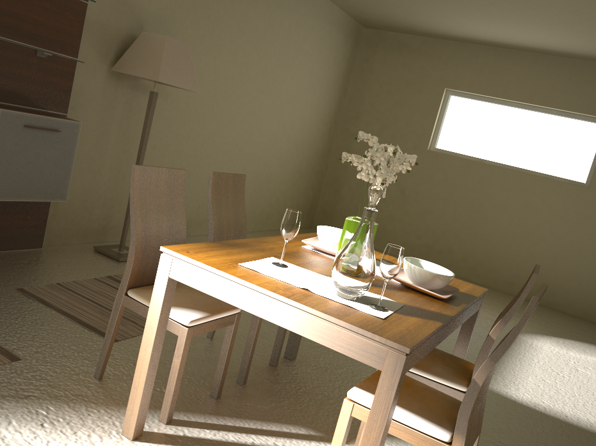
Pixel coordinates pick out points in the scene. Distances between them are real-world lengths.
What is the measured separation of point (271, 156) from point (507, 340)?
210 inches

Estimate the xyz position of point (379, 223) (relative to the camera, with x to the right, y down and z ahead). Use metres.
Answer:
(1.15, 0.01, 8.08)

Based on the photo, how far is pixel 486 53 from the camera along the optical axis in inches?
290

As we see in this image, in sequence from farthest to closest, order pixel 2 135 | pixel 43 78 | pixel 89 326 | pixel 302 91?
pixel 302 91 → pixel 43 78 → pixel 2 135 → pixel 89 326

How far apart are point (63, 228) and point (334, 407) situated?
2706 mm

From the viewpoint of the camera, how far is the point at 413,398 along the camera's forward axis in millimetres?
2115

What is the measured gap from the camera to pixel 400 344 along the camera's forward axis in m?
1.72

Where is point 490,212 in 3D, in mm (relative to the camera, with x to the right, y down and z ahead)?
(2482, -137, 7386)

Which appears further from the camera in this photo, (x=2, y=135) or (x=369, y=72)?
(x=369, y=72)

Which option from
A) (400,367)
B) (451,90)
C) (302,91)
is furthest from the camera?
(451,90)

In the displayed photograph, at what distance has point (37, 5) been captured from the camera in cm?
369

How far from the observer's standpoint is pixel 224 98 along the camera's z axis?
5774 millimetres

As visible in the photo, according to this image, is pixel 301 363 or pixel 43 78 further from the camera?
pixel 43 78

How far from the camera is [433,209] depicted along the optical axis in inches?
304

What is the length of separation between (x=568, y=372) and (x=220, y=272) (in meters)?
3.73

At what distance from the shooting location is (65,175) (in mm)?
3866

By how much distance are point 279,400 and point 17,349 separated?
1300mm

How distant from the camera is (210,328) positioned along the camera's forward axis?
250cm

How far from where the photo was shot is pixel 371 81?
8.08 meters

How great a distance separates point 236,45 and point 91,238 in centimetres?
241

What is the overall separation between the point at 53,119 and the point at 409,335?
9.39 ft

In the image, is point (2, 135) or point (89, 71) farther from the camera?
point (89, 71)

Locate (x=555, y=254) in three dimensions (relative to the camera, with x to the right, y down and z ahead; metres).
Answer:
(3.17, 0.39, 7.04)
